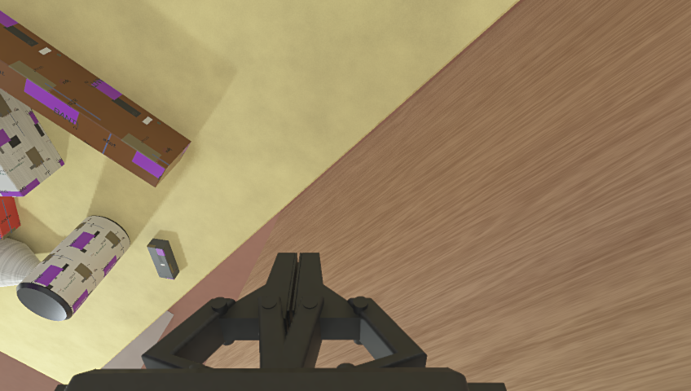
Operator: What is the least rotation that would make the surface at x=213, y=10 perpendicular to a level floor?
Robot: Around 90°.
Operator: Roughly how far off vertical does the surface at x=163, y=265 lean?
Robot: Around 89°.
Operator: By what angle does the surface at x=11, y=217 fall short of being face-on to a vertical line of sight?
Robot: Around 90°.
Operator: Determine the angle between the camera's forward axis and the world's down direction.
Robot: Around 40°.
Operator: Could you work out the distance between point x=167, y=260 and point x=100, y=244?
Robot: Around 3 in.
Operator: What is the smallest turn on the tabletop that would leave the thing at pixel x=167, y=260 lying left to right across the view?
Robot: Around 90°.
